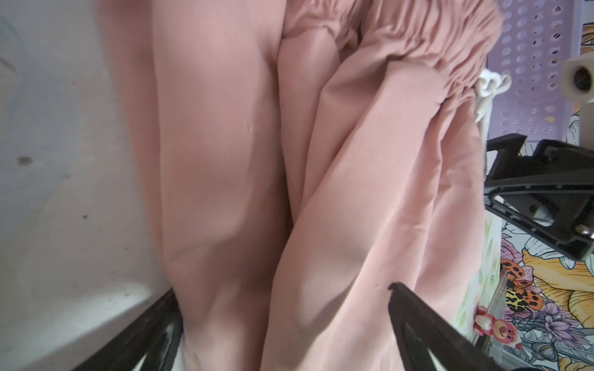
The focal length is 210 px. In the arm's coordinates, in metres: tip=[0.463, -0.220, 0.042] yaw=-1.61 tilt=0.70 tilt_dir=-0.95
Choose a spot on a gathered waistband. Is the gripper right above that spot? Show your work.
Gathered waistband: at (418, 35)
Where the gripper would land: (256, 269)
Offset right in the image ≈ 0.039 m
Offset up in the image ≈ 0.104 m
Image right, in the arm's axes = (cos(yaw), sin(yaw)) = (cos(-1.61), sin(-1.61)) = (-0.039, -0.999)
Image up, in the arm's axes = (-sin(yaw), cos(yaw)) = (0.999, -0.039)
Move = offset right · image right + offset up · image up = 0.039 · (-0.039, -0.999) + 0.104 · (0.999, -0.039) = (0.102, -0.043) m
Target = tip + move = (0.463, -0.220) + (0.102, -0.043) = (0.565, -0.263) m
Length of the move = √(0.102² + (-0.043)²) = 0.111 m
Lined up (within 0.02 m)? 0.111 ≥ 0.02, so no
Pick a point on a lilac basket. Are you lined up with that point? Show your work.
Lilac basket: at (530, 64)
Where the gripper would land: (256, 269)
Offset right in the image ≈ 0.407 m
Offset up in the image ≈ 0.191 m
Image right, in the arm's axes = (cos(yaw), sin(yaw)) = (cos(-1.61), sin(-1.61)) = (-0.039, -0.999)
Image up, in the arm's axes = (-sin(yaw), cos(yaw)) = (0.999, -0.039)
Move = offset right · image right + offset up · image up = 0.407 · (-0.039, -0.999) + 0.191 · (0.999, -0.039) = (0.175, -0.414) m
Target = tip + move = (0.463, -0.220) + (0.175, -0.414) = (0.638, -0.634) m
Length of the move = √(0.175² + (-0.414)²) = 0.449 m
Lined up (within 0.02 m)? 0.449 ≥ 0.02, so no
